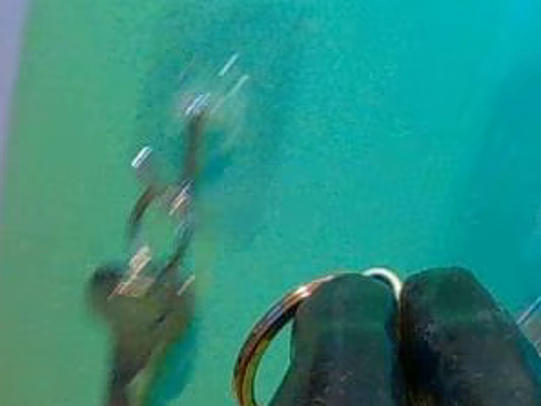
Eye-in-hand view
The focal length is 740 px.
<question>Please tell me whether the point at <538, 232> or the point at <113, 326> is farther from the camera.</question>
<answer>the point at <113, 326></answer>
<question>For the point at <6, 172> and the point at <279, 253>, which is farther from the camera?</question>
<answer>the point at <6, 172></answer>
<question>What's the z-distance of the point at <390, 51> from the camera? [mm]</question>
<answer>150 mm</answer>
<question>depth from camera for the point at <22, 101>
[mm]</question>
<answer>255 mm</answer>
